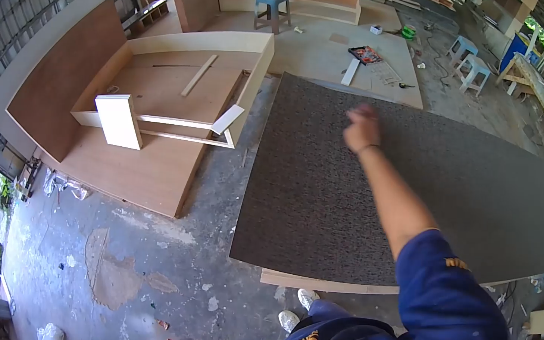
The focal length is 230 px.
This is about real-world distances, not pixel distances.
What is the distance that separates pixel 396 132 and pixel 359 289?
41.5cm

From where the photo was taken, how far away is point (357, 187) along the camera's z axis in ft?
1.583

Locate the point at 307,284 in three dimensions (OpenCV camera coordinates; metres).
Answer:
(0.065, 0.223, 0.406)

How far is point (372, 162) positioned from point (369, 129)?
4.64 inches

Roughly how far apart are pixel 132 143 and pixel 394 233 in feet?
6.405

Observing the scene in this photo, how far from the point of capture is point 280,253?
384 mm

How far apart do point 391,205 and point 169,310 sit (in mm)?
1524

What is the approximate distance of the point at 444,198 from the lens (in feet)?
1.513

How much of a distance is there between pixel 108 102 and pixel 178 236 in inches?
47.38

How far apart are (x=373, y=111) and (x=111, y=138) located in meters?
2.070

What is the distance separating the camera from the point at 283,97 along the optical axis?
1.849 feet

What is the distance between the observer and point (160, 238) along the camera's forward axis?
1.450 m

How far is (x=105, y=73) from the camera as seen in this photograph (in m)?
2.097

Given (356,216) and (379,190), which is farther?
(356,216)

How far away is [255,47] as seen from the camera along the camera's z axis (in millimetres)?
1952

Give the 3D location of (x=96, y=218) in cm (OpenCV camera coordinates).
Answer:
(-155.2, 40.3, 154.3)

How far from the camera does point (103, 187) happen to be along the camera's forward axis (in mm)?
1683

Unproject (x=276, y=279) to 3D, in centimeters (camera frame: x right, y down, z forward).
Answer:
(0.5, 21.3, 41.2)

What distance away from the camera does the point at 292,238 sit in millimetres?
405
